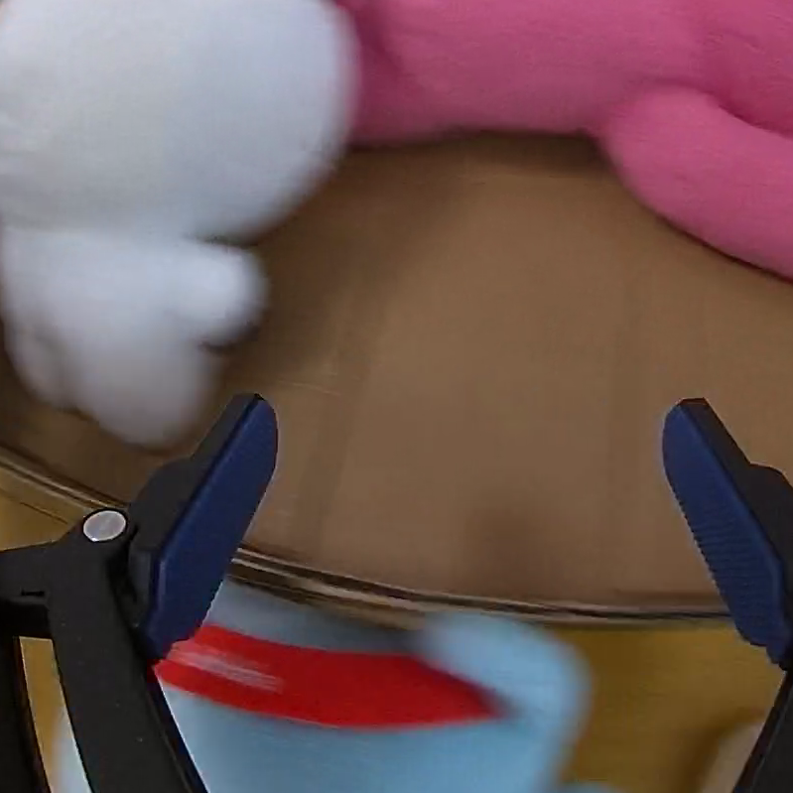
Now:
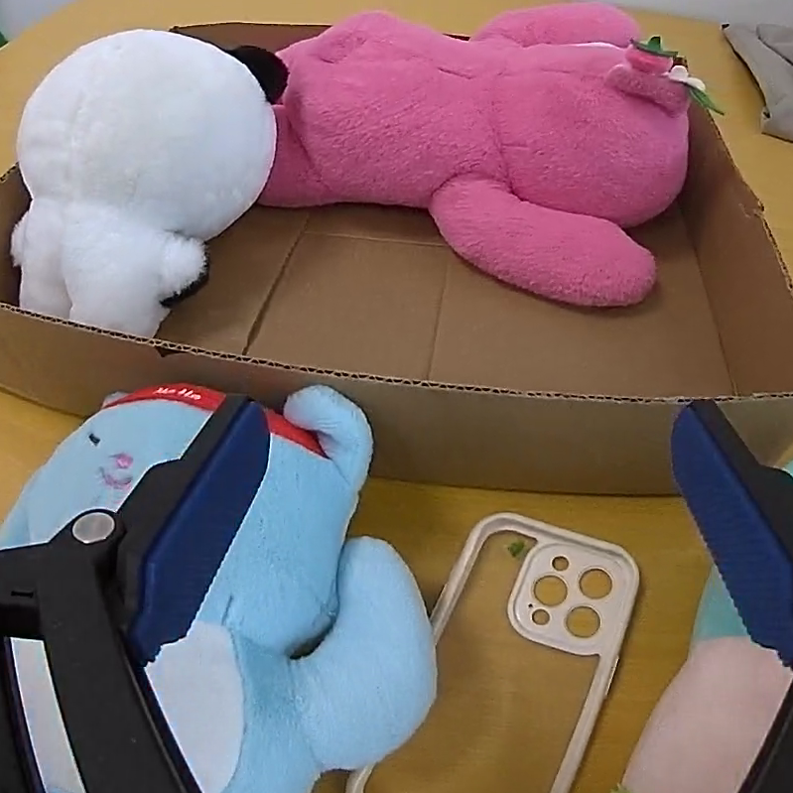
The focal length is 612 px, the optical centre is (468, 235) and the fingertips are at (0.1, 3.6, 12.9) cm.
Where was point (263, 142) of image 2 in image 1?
[329, 68]
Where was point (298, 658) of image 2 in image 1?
out of view
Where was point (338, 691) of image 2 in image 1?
out of view
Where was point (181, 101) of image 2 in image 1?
[184, 36]
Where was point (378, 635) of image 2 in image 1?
out of view
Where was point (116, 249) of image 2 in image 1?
[113, 291]
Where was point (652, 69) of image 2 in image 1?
out of view
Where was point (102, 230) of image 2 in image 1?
[88, 267]
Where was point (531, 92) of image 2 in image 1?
out of view
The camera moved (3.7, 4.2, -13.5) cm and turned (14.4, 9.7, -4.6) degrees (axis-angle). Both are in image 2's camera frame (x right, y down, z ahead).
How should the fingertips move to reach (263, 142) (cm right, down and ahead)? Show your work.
Same point in image 1: (329, 68)
Lens distortion: small
With the camera's turn undone = (329, 68) rotated by (-14.4, -9.7, 4.6) degrees = (230, 207)
Disparity in y = 207 − 142 = 65 px
Pixels from centre = 207 − 235 = -28 px
Depth = (focal length × move down − pixels from centre × move ahead) / disparity = (612 × 4.2 − (-28) × (-13.5)) / 65 = (2570.4 − 378) / 65 = 2192.4 / 65 = 33.7 cm
Right of the camera ≈ -11.9 cm
Down from the camera ≈ -5.4 cm
Offset = (right, down, depth) − fingertips = (-11.9, -5.4, 33.7) − (0.1, 3.6, 12.9) = (-12.0, -9.0, 20.8) cm
Is that point where the fingertips would close? no
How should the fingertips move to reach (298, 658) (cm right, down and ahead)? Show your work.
Same point in image 1: out of view, so can't triangulate
Estimated depth ≈ 15.6 cm
Right of the camera ≈ -5.5 cm
Down from the camera ≈ 13.6 cm
Offset = (right, down, depth) − fingertips = (-5.5, 13.6, 15.6) − (0.1, 3.6, 12.9) = (-5.6, 10.0, 2.7) cm
Is that point where the fingertips would close? no
